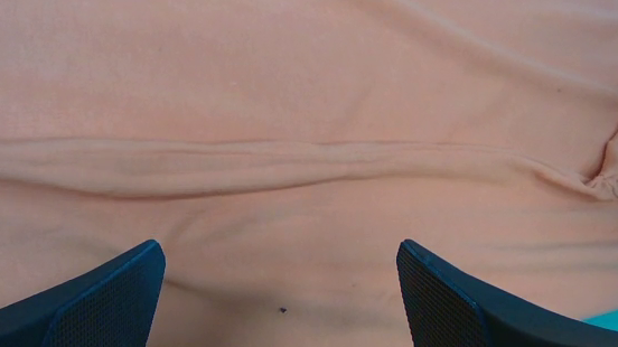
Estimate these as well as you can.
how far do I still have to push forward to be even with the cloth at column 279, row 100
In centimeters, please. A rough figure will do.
10 cm
